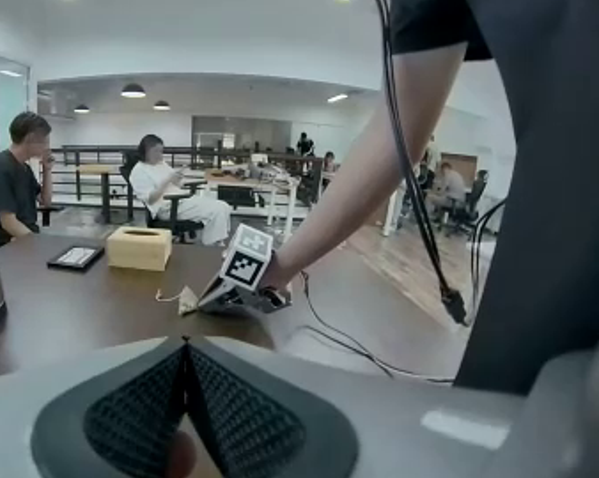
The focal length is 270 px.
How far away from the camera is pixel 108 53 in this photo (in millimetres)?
2610

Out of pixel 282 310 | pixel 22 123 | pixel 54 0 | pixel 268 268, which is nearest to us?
pixel 268 268

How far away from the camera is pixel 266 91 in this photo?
498.2 centimetres

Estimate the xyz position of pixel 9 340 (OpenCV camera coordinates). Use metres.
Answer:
(-0.453, 0.199, 0.261)

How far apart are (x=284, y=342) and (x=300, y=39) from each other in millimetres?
4239

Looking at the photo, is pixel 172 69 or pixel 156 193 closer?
pixel 156 193

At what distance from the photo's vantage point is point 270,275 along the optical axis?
1.587ft

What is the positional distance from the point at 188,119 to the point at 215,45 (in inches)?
84.26

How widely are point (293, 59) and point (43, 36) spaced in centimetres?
397.8

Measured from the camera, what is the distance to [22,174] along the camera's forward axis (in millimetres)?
828

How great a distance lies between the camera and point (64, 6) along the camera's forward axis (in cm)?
202.3

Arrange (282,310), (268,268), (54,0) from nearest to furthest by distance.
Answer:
1. (268,268)
2. (282,310)
3. (54,0)

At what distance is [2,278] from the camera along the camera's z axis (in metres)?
0.378

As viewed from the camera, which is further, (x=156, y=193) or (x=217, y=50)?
(x=217, y=50)

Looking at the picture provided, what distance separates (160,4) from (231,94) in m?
2.376

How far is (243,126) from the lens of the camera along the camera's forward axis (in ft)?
17.012

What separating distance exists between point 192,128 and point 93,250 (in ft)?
16.852

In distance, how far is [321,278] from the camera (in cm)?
81.2

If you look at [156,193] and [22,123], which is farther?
[156,193]

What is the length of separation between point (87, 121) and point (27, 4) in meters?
2.962

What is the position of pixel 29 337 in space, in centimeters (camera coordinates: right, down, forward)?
(-43.3, 19.3, 29.0)

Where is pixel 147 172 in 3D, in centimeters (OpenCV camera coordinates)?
(-121.9, -55.2, 191.2)

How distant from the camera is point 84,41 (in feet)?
7.848
